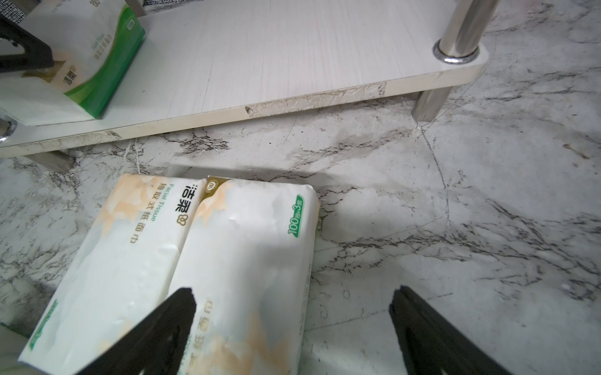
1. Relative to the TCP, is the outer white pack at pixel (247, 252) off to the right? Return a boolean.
False
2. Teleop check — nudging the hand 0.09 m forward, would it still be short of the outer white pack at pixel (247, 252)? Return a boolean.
False
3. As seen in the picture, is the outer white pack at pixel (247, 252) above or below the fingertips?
Above
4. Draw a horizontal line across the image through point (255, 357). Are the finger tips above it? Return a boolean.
True
